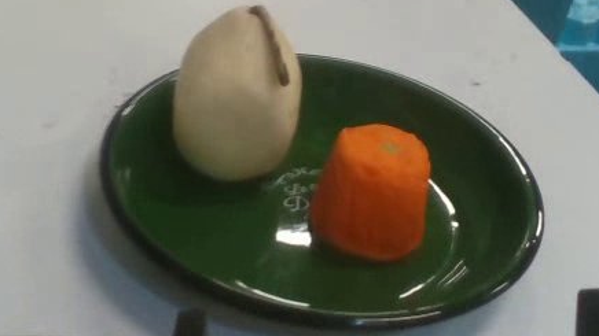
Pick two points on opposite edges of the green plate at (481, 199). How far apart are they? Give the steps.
Physical size ≈ 21.4 cm
Edge pixels: (102, 153), (542, 230)
Size in pixels = √((542 - 102)² + (230 - 153)²) = 447 px
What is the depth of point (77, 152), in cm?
46.1
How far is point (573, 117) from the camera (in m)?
0.552
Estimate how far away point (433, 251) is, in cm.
42.2
